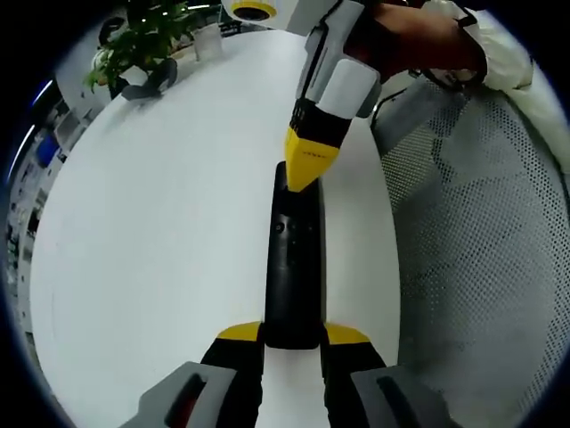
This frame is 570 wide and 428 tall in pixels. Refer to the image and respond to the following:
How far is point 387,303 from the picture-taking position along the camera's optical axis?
0.13m

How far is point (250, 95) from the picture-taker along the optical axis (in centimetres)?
23.8

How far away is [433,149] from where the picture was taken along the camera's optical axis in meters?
0.15

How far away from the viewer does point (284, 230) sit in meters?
0.14

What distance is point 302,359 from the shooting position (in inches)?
4.55

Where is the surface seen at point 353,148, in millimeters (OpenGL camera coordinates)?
(65, 88, -188)

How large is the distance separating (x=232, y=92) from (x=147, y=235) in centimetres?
26.1

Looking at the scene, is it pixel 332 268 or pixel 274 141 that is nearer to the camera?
pixel 332 268

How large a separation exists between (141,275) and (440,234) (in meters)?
0.29

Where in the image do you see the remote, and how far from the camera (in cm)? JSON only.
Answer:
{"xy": [294, 267], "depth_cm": 13.2}

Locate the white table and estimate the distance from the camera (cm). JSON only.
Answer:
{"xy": [160, 223], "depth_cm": 15.6}

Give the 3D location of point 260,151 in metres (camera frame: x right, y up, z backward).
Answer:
(-0.036, 0.082, -0.188)

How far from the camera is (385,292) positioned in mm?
132

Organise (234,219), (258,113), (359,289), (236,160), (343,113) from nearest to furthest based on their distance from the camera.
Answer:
(343,113) < (359,289) < (234,219) < (236,160) < (258,113)

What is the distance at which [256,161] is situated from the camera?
7.18 inches

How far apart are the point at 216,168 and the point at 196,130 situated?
0.09 metres

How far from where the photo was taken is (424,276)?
0.499 ft

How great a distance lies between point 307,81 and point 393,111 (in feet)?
0.46

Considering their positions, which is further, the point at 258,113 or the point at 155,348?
the point at 258,113
